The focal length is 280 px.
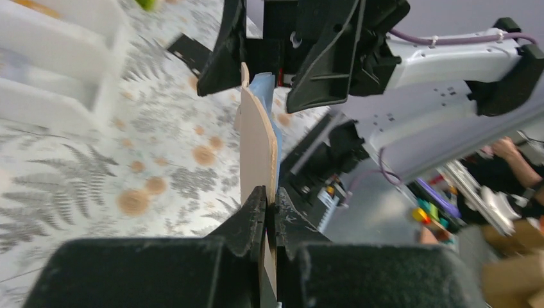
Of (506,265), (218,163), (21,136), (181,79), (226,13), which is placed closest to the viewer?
(226,13)

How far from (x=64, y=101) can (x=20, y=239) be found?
6.23 inches

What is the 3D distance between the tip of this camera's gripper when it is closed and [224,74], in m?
0.16

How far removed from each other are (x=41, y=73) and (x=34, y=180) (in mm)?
166

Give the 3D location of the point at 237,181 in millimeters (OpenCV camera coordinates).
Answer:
(-67, 45, 509)

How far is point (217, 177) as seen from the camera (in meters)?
0.49

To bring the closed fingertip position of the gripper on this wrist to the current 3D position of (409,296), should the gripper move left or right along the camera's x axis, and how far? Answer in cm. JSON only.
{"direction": "right", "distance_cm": 1.7}

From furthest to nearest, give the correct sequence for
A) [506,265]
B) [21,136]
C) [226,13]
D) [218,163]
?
[506,265] → [218,163] → [21,136] → [226,13]

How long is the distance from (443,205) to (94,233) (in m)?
0.98

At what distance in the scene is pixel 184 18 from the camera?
65.6 cm

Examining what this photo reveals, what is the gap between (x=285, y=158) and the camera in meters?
0.62

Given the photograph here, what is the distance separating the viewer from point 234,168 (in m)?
0.52

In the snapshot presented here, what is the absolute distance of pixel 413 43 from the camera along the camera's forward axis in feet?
1.22

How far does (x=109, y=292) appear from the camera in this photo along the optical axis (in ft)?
0.10

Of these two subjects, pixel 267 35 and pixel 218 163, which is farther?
pixel 218 163

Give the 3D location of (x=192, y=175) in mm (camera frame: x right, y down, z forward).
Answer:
(-134, 31, 460)

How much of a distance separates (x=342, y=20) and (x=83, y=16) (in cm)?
42.8

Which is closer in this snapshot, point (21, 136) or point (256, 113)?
point (256, 113)

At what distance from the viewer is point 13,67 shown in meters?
0.36

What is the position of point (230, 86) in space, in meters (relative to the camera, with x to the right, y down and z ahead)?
(-0.044, -0.071, 0.281)

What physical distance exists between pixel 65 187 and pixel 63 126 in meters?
0.08

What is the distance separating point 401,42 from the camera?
0.37 metres

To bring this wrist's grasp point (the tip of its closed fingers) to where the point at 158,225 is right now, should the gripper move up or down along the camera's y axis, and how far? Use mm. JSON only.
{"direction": "down", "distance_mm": 78}

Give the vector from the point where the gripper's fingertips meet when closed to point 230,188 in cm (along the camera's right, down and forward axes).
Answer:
(-7.4, 3.8, 34.2)

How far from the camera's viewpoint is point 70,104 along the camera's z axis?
0.32m

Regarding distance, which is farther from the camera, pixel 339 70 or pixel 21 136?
pixel 21 136

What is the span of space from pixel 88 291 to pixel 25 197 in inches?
15.42
